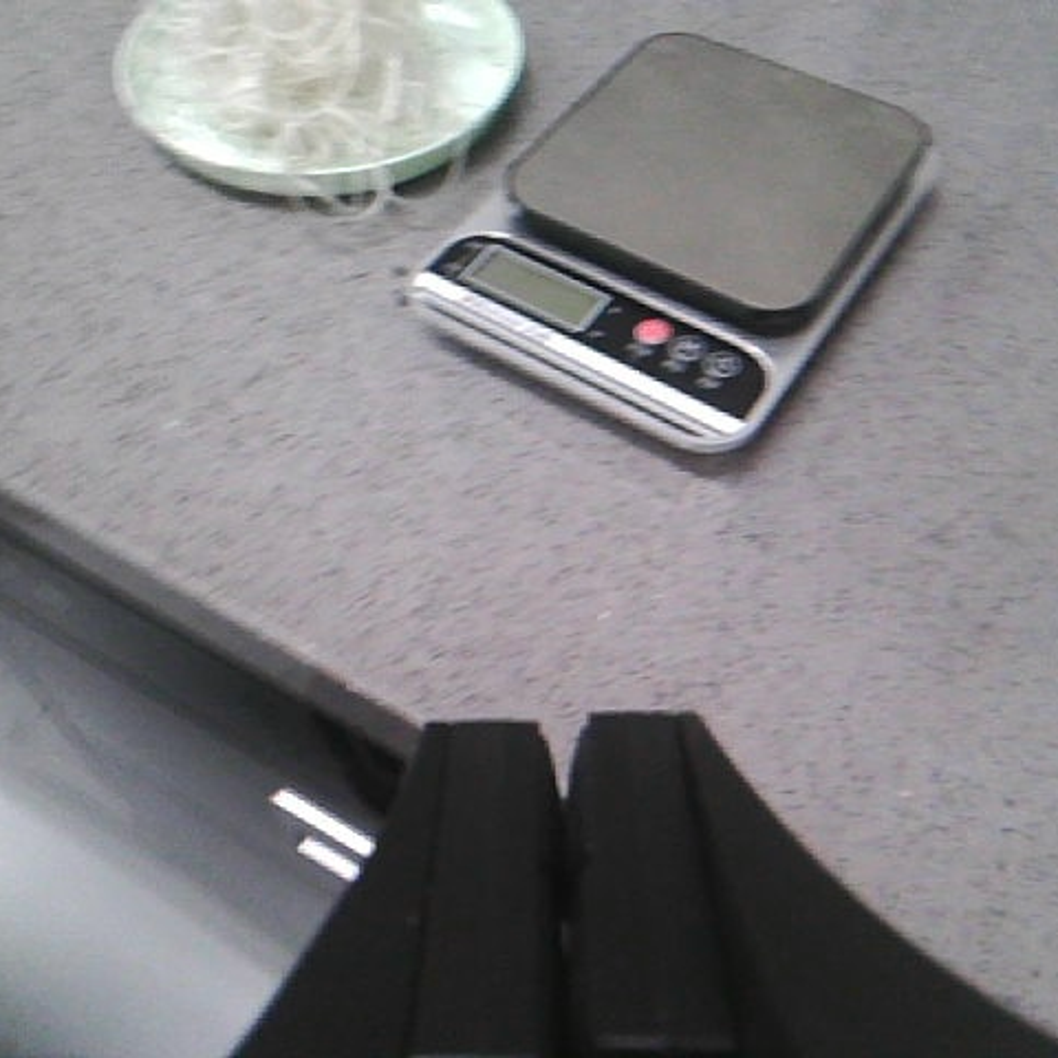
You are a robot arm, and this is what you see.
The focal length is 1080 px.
1. Depth estimate for the scale, please.
408 mm
2. Measured side to side, is the scale larger than 200 mm? (yes/no)
no
